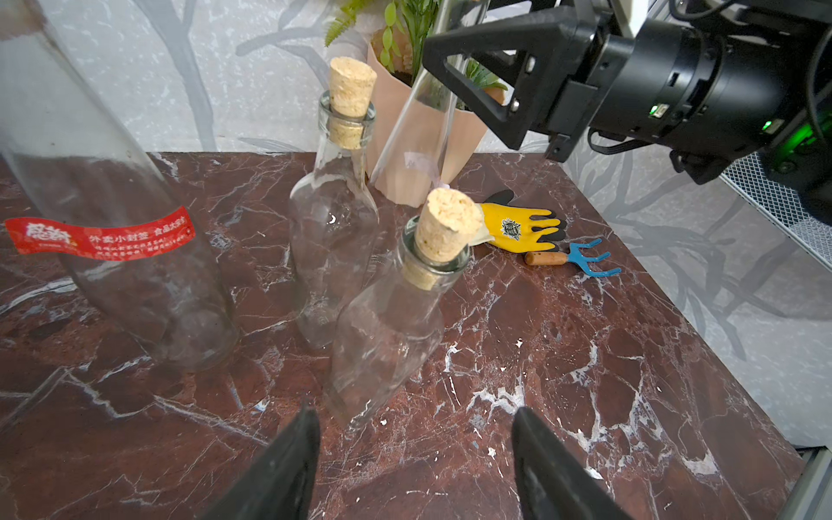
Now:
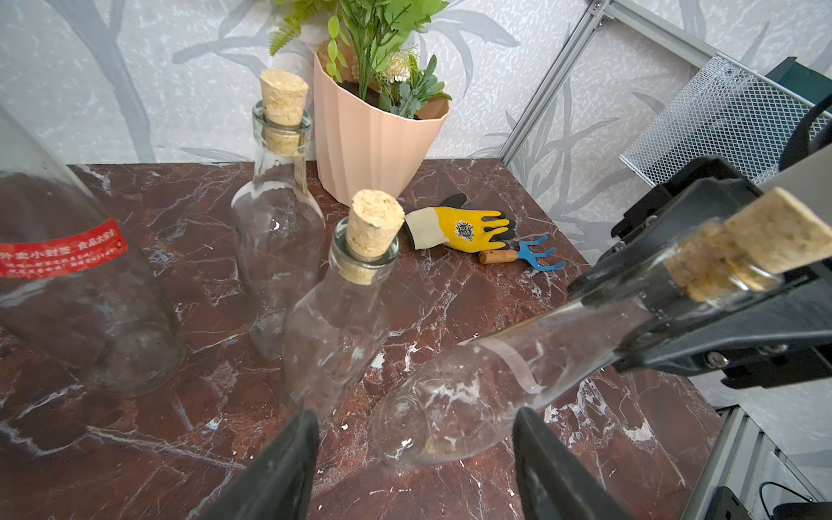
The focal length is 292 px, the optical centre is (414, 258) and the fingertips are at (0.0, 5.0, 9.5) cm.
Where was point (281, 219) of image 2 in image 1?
[337, 212]
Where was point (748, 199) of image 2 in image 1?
out of view
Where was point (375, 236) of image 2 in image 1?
[451, 240]
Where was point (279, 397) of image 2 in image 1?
[322, 385]
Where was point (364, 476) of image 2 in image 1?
[401, 474]
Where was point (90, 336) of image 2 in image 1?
[158, 313]
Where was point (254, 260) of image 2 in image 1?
[306, 250]
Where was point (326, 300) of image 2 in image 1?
[383, 301]
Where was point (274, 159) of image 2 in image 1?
[336, 151]
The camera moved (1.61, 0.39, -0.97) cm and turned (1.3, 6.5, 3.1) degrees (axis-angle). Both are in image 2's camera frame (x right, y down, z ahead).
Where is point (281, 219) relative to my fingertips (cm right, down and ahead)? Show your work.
Same point in image 1: (337, 212)
Lens distortion: small, but non-square pixels can throw off triangulation
Estimated depth ≈ 19.3 cm
Right of the camera ≈ -8.8 cm
Down from the camera ≈ -2.4 cm
From the fingertips = (right, down, depth) - fingertips = (-8.8, -2.4, 19.3) - (0.0, 5.0, 9.5) = (-8.8, -7.4, 9.8) cm
Between the fingers? no
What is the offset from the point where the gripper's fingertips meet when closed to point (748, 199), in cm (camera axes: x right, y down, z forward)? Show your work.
Same point in image 1: out of view, so can't triangulate
Estimated depth ≈ 13.5 cm
Right of the camera = (x - centre x) * depth / focal length = (748 - 414) * 13.5 / 292 = 15.4 cm
Down from the camera = (y - centre y) * depth / focal length = (199 - 258) * 13.5 / 292 = -2.7 cm
From the fingertips = (right, down, depth) - fingertips = (15.4, -2.7, 13.5) - (0.0, 5.0, 9.5) = (15.4, -7.7, 4.0) cm
Between the fingers? no
